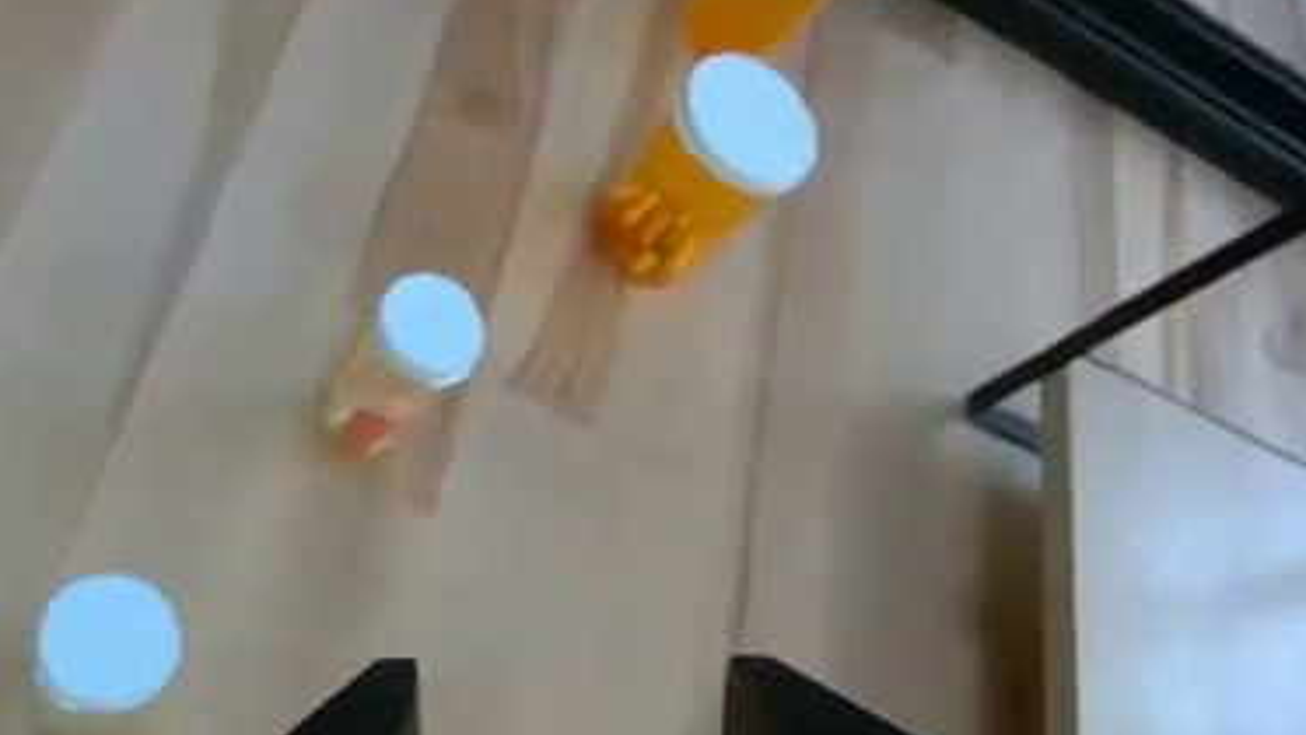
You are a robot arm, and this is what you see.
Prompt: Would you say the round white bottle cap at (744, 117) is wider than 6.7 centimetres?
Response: No

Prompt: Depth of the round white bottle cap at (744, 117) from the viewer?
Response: ~13.1 inches

